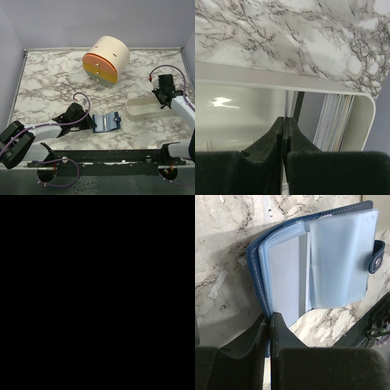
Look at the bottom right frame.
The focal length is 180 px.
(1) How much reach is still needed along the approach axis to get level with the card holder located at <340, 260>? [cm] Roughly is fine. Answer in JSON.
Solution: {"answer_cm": 4}
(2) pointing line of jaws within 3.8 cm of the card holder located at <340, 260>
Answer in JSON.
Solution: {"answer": false}
